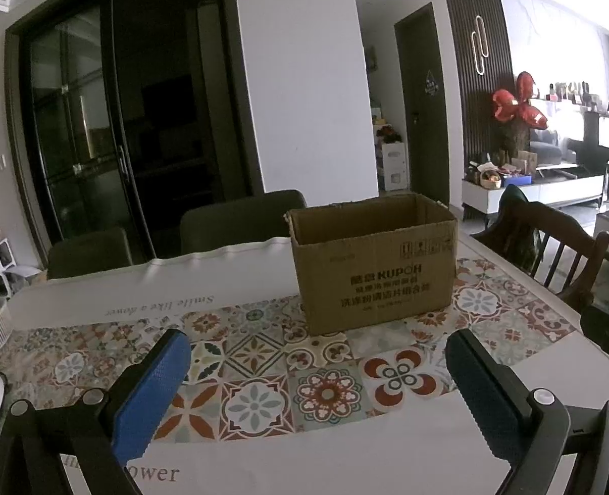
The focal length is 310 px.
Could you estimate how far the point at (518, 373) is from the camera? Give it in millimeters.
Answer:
Approximately 300 millimeters
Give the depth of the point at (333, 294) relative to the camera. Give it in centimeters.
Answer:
Approximately 41.9 centimeters
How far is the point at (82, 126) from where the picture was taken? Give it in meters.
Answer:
Approximately 1.364 meters
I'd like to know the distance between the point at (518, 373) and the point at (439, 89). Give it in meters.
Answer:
Approximately 3.015 meters
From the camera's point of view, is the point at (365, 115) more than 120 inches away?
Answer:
No
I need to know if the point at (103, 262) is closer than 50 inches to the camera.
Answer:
Yes
